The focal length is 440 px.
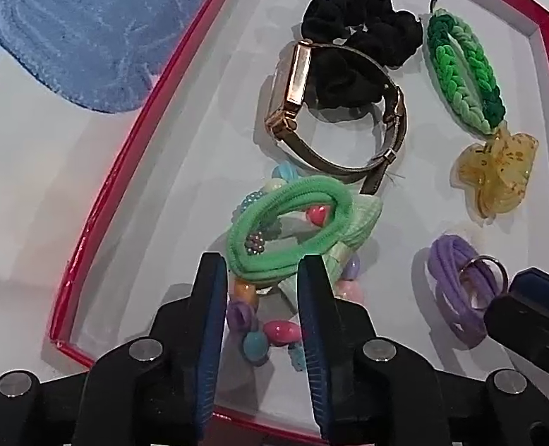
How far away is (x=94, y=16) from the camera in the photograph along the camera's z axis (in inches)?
6.09

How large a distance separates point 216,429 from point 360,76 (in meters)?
0.151

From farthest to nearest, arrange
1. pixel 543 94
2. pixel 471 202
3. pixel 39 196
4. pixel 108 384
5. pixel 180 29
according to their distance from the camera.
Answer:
pixel 543 94 > pixel 471 202 > pixel 180 29 > pixel 39 196 > pixel 108 384

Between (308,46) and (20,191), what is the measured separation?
0.122 m

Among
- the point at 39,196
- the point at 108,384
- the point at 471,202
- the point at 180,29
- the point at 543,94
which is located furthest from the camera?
the point at 543,94

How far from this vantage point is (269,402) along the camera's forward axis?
13.7 cm

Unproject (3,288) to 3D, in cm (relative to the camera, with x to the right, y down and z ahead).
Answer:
(-8.5, 2.4, 11.9)

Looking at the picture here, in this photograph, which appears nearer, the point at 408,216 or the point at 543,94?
the point at 408,216

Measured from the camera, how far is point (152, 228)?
0.143 meters

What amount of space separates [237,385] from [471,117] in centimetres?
17.1

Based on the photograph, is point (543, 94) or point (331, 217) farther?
point (543, 94)

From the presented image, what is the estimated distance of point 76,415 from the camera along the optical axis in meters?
0.071

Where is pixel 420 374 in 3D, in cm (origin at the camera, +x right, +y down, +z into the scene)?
(2.7, 2.9, 7.5)

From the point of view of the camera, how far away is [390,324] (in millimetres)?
161

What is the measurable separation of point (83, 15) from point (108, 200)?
90 mm

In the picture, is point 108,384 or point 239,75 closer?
point 108,384

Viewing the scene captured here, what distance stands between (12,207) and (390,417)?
12.6 cm

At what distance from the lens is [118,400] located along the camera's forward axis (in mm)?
68

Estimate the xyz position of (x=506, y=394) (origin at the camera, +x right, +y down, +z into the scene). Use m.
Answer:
(0.042, 0.033, 0.068)

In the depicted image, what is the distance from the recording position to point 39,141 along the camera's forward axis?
0.441 ft

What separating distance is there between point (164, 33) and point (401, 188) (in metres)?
0.121

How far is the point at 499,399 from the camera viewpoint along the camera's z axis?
0.067 metres

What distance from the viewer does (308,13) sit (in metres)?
0.186
